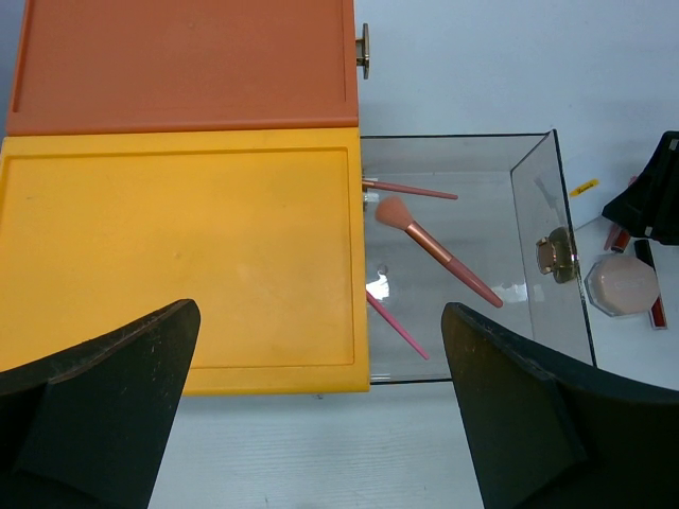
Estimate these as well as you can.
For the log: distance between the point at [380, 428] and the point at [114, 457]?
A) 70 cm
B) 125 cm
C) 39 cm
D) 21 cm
C) 39 cm
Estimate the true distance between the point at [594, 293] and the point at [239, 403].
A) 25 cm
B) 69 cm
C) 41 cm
C) 41 cm
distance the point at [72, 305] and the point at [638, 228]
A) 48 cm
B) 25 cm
A) 48 cm
